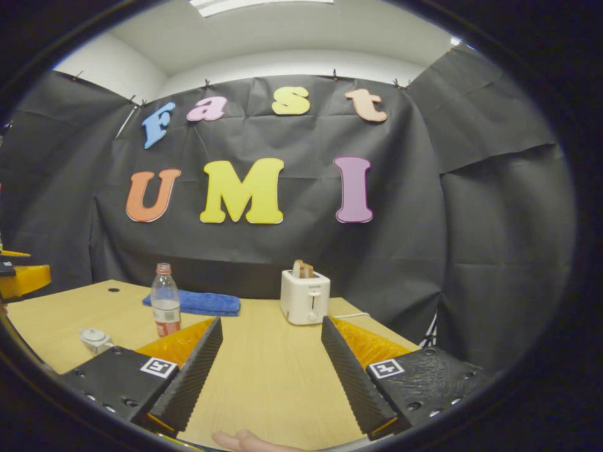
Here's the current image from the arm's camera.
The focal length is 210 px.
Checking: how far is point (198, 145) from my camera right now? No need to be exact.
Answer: approximately 78 centimetres
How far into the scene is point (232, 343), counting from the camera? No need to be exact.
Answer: approximately 37 centimetres
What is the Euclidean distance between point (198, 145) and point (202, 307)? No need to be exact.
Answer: approximately 78 centimetres
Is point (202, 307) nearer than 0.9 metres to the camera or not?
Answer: yes
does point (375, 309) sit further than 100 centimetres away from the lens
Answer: no
